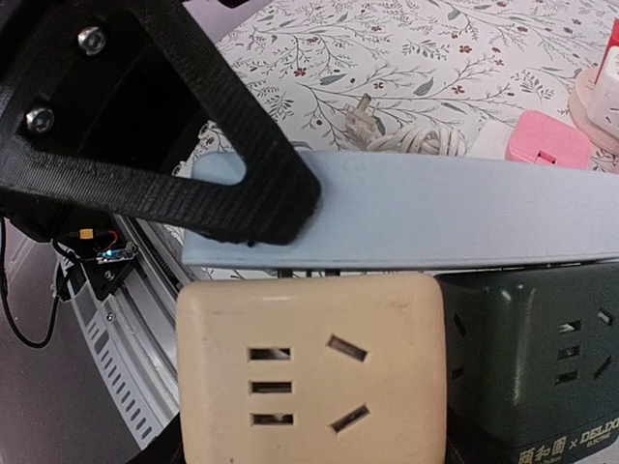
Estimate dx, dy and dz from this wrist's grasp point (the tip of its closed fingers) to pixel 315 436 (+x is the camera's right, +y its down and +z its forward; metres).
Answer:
(0.000, -0.014, -0.040)

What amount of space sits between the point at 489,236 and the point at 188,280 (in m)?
0.28

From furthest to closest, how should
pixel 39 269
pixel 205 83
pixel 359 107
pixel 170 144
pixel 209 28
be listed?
pixel 209 28, pixel 39 269, pixel 359 107, pixel 170 144, pixel 205 83

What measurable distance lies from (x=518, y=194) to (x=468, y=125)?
0.812 ft

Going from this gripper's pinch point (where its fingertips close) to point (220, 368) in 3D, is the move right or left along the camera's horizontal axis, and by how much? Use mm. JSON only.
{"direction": "left", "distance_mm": 18}

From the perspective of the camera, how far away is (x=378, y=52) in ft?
1.18

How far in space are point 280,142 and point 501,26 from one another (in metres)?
0.45

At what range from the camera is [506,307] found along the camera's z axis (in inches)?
2.58

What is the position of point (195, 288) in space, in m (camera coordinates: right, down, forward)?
(-0.022, 0.011, 0.061)

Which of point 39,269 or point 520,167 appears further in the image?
point 39,269

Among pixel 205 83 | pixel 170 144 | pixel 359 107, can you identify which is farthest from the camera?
pixel 359 107

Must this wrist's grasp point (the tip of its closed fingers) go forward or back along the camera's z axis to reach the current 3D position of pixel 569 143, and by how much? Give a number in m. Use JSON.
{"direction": "forward", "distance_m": 0.097}

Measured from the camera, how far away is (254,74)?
412 mm

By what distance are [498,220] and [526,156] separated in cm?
18.1

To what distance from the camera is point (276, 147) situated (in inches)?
2.50

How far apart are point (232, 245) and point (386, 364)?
0.04 meters

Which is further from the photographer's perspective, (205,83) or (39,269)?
(39,269)

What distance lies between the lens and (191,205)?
6.2 cm

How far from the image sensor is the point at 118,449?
0.24 metres

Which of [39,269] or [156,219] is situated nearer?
[156,219]

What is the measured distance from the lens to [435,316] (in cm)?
6.0

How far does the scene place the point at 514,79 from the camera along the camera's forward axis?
28.5 cm

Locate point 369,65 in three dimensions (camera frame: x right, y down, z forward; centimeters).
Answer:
(7.0, -19.5, 35.3)

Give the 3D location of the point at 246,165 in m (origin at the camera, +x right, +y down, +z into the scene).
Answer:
(-0.013, -0.013, 0.063)

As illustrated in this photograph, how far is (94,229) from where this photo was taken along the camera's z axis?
331mm

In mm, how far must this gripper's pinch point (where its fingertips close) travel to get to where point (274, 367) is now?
46

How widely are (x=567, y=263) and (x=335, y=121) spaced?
0.29 metres
